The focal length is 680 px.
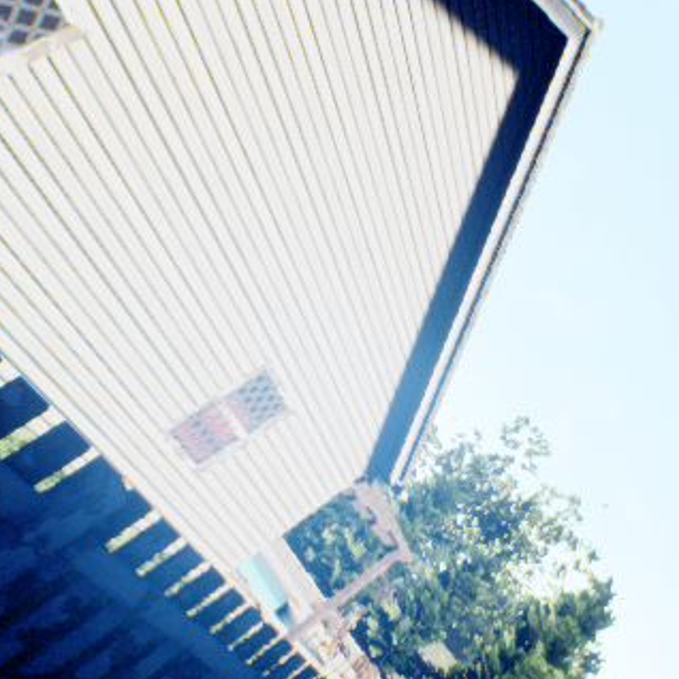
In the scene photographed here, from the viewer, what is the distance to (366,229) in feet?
28.0

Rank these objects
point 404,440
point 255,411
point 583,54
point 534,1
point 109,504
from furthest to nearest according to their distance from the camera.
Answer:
point 404,440
point 255,411
point 583,54
point 534,1
point 109,504

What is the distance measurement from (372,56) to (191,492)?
576 cm

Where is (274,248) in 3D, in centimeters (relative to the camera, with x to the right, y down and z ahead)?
(-70, -100, 801)

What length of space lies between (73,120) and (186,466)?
4.34 metres

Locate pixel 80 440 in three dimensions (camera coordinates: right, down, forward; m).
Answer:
(-0.78, 0.32, 2.17)

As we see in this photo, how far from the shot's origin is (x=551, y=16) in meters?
7.85

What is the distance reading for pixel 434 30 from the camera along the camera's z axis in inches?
302

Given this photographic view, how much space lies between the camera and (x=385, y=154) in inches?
321

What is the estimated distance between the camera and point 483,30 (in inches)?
315

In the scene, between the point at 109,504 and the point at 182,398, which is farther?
the point at 182,398

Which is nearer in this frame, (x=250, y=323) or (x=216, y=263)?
(x=216, y=263)

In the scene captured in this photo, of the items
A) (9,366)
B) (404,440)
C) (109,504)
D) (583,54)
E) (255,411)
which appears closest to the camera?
(109,504)

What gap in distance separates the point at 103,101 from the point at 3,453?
122 inches

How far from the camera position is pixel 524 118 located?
8931 mm

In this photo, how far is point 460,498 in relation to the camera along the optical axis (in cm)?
4130

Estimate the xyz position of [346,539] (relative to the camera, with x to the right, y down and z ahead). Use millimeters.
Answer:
(543, 12300, 41220)

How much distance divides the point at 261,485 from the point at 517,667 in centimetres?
2868

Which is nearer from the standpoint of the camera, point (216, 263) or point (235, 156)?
point (235, 156)

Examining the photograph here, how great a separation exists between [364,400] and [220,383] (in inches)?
93.6

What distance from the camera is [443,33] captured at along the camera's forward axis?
774cm

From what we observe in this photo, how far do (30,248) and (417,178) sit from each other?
4.34m

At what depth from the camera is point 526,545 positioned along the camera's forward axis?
166 feet
